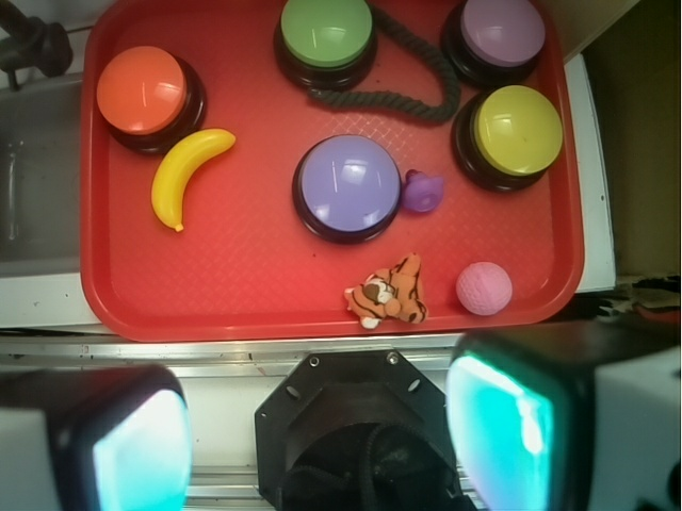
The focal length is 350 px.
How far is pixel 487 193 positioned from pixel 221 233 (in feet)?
0.808

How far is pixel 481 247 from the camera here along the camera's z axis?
317 millimetres

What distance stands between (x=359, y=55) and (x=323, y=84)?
39 mm

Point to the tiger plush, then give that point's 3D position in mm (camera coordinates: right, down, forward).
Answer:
(388, 293), at (53, 27, 288)

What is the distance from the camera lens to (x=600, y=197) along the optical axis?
0.322 metres

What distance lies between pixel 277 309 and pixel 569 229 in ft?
0.895

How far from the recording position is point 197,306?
31.4cm

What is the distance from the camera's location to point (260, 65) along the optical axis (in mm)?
323

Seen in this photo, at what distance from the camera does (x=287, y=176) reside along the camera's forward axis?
1.048ft

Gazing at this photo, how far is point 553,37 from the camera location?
11.91 inches

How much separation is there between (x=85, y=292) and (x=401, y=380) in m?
0.282

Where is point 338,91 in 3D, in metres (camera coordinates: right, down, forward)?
(0.013, -0.155, 0.316)

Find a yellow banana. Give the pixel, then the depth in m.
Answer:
[188, 172], 0.305 m

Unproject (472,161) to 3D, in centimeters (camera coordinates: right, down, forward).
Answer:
(12.9, -8.6, 30.0)

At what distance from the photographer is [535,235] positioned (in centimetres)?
31.9

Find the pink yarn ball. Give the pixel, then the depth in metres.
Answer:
(484, 289), 0.284 metres

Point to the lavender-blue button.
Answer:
(345,185)

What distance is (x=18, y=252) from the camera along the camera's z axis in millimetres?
322
